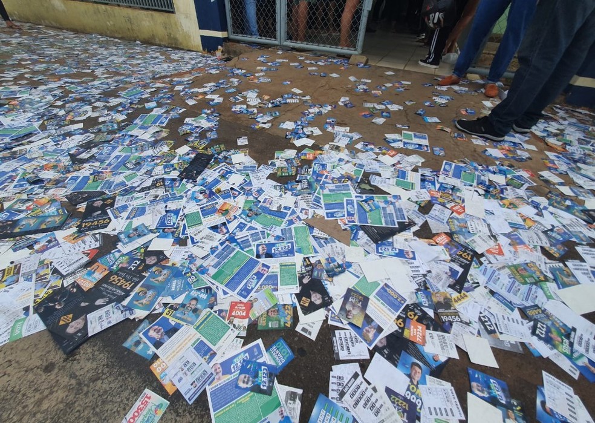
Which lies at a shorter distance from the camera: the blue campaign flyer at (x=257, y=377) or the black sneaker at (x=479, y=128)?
the blue campaign flyer
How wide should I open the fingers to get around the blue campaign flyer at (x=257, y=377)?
7.2 centimetres
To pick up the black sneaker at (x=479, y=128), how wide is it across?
10.3 centimetres
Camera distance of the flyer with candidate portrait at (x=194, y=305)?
87.6 centimetres
